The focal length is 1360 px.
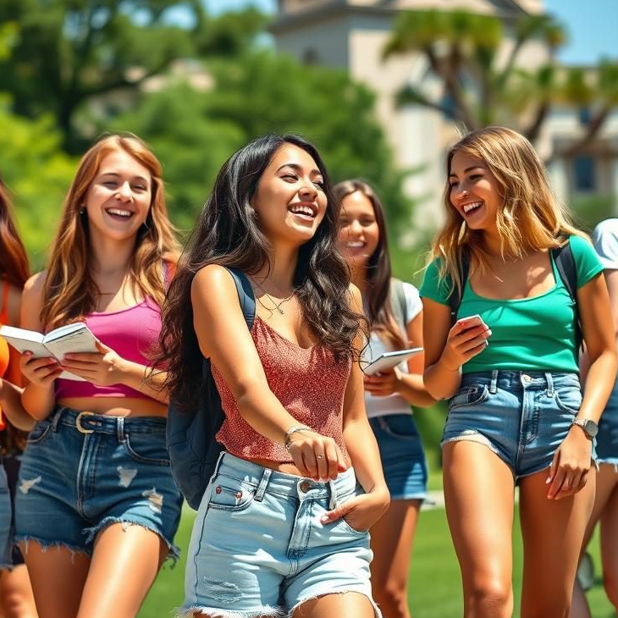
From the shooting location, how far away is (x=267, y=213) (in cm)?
416

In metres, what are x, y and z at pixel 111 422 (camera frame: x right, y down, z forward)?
(-0.67, 0.39, 4.61)

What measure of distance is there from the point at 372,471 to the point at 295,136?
1072 millimetres

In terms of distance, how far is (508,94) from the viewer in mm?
41230

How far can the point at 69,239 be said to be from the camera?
16.2ft

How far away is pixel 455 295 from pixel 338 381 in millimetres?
898

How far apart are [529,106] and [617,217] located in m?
37.4

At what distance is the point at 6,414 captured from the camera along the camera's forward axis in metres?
4.83

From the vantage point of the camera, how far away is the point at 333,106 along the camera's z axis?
52990 mm

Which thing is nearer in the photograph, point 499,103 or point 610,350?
point 610,350

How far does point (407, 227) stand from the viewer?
4405cm

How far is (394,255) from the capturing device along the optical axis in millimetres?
33790

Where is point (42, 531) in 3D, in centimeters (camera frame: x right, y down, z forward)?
(-90, 75, 458)

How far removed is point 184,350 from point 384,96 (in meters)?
64.5

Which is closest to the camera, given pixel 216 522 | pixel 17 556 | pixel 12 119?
pixel 216 522

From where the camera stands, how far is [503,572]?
4436 millimetres

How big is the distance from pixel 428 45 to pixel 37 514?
36431mm

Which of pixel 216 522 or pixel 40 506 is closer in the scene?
pixel 216 522

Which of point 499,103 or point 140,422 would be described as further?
point 499,103

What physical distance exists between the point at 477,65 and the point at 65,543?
122ft

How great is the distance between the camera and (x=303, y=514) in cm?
385

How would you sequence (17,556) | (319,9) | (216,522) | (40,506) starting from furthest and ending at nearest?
1. (319,9)
2. (17,556)
3. (40,506)
4. (216,522)

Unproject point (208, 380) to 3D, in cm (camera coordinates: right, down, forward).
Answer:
(-31, 22, 418)
